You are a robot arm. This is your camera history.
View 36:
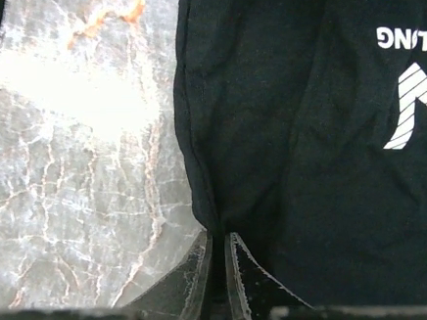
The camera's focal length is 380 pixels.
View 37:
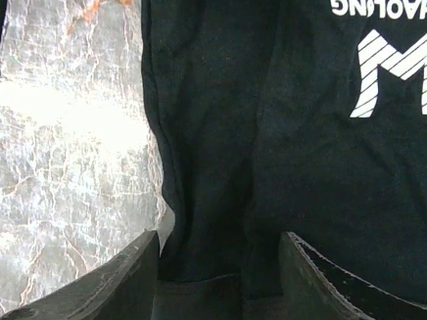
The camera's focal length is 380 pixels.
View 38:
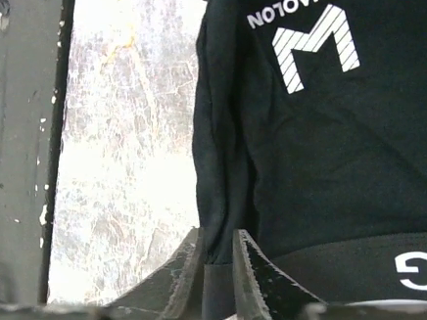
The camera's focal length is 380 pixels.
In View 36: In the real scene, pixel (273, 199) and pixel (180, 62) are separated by 2 inches, point to point.
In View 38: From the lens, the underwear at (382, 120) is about 6 inches away.
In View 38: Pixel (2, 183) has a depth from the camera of 10 inches.
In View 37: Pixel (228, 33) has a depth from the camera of 5 inches.
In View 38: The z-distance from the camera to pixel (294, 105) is 7 inches.
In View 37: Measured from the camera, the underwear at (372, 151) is 5 inches away.
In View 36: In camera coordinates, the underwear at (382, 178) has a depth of 5 inches.
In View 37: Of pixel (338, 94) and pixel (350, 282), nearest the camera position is pixel (350, 282).
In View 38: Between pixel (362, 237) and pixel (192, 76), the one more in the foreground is pixel (362, 237).
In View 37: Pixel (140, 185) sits 6 inches from the camera.
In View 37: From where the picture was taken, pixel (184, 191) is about 6 inches away.
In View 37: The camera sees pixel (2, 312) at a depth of 6 inches.
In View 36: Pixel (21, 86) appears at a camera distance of 5 inches.
